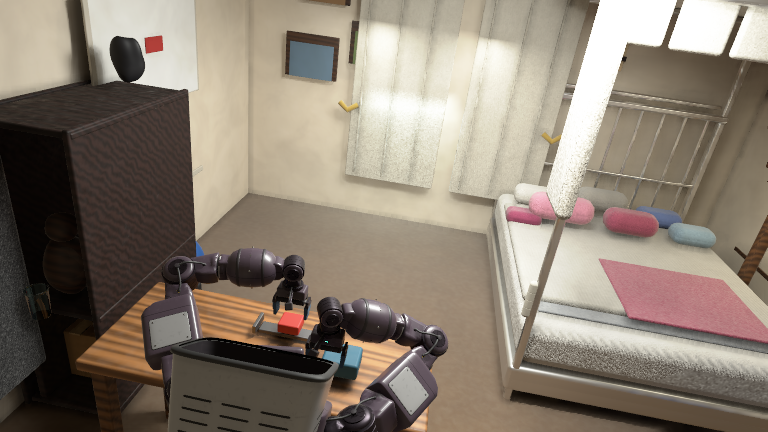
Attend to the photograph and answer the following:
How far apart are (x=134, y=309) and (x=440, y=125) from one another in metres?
3.060

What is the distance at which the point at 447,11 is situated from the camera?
157.62 inches

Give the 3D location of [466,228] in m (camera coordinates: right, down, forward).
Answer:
(0.841, 0.127, 4.968)

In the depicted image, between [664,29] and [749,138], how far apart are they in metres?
2.920

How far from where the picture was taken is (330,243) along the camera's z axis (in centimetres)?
439.3

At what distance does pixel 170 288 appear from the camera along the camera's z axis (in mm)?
1455

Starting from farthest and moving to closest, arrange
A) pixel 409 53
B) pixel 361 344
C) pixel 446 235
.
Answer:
pixel 446 235
pixel 409 53
pixel 361 344

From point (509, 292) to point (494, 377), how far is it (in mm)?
563

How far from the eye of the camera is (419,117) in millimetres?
4375

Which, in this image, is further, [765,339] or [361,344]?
[765,339]

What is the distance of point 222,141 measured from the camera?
14.186ft

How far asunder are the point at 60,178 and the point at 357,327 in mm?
1802

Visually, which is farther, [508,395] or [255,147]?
[255,147]

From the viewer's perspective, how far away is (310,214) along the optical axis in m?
4.874

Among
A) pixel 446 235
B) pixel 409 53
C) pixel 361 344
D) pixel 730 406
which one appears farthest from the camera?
pixel 446 235

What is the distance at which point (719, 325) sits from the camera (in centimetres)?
284.1

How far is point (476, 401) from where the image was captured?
2893 millimetres

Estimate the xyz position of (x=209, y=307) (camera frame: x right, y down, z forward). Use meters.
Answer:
(-0.765, 0.401, 2.137)

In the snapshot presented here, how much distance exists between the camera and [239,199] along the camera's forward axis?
495.3 centimetres

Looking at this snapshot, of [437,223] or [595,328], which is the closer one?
[595,328]

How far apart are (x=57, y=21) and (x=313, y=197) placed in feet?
9.743

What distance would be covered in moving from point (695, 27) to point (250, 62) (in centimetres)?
367.8

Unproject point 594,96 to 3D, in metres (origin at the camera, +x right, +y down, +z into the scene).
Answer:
(0.886, -0.503, 2.053)
